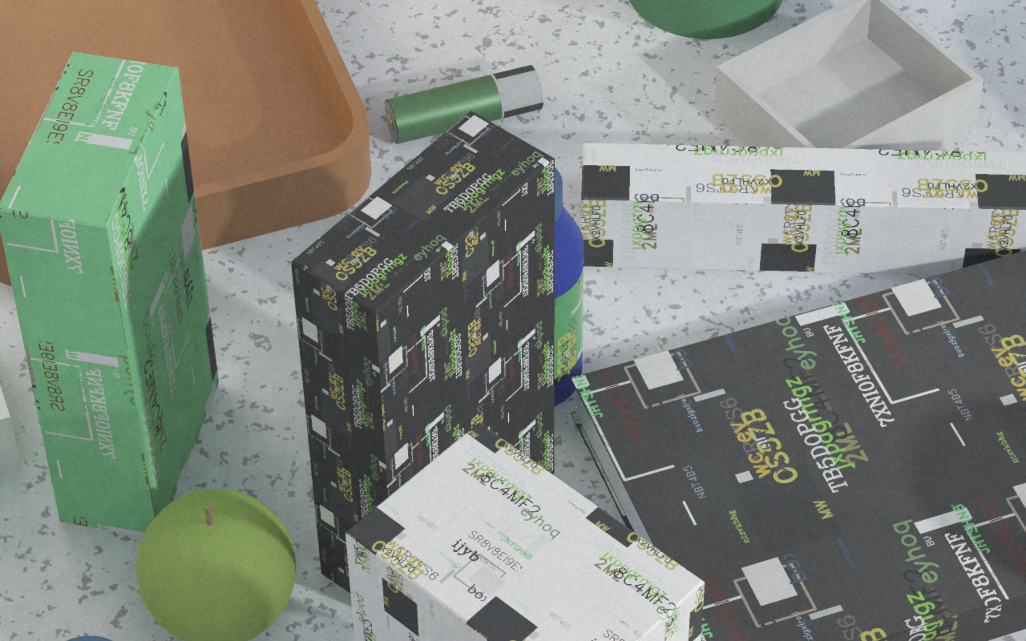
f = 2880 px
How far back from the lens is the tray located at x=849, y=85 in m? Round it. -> about 1.3 meters
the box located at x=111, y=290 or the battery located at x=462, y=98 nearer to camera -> the box
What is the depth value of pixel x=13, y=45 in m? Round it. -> about 1.4 meters
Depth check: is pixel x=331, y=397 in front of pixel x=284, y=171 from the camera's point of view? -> yep
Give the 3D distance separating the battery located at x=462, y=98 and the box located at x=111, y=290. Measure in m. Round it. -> about 0.3 meters
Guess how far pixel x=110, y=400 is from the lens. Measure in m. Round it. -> about 1.1 meters
